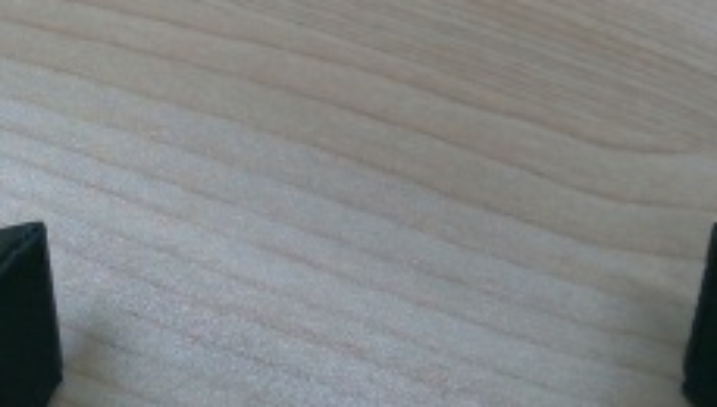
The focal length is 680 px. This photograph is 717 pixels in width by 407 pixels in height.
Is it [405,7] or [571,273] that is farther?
[405,7]

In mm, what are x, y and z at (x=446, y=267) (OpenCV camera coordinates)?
(13, 10, 106)

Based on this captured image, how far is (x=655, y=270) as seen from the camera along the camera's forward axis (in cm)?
10.8

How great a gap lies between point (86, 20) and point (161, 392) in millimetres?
72

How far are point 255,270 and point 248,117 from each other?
0.028 m

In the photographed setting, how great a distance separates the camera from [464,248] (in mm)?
108

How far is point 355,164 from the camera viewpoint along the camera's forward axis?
114 mm

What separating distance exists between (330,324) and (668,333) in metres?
0.050

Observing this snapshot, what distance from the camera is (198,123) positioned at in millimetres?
115

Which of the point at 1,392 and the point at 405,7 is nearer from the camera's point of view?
the point at 1,392

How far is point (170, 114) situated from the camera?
0.380 feet

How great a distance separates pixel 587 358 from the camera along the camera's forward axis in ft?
0.332

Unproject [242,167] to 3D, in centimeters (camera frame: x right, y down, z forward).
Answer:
(-1.9, -0.6, 11.2)

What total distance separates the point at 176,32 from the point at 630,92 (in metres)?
0.082

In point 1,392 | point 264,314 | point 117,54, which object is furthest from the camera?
point 117,54

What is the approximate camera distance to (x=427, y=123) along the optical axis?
0.118m

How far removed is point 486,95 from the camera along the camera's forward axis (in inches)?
4.78

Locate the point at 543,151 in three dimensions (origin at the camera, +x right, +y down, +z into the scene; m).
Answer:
(0.031, -0.009, 0.117)

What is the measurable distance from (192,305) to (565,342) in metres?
0.055

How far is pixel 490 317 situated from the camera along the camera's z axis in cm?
10.3

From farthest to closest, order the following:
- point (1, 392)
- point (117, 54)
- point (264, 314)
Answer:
point (117, 54) → point (264, 314) → point (1, 392)

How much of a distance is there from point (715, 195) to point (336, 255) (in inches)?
2.48
